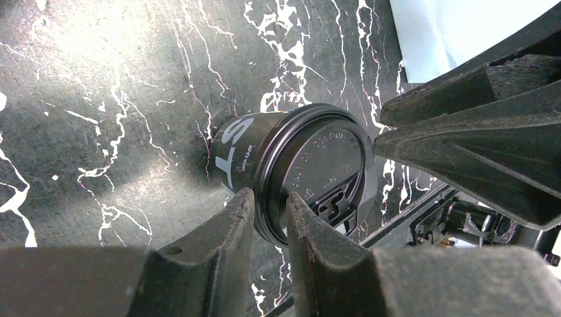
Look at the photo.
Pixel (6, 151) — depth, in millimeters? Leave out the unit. 166
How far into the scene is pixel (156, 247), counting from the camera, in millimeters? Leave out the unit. 228
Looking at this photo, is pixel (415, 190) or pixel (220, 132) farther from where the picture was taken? pixel (415, 190)
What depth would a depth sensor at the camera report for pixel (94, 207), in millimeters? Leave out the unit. 197
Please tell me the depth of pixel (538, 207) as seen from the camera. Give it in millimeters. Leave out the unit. 130
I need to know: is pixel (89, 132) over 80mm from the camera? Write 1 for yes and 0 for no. 1
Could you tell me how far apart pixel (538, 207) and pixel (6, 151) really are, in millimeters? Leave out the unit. 271
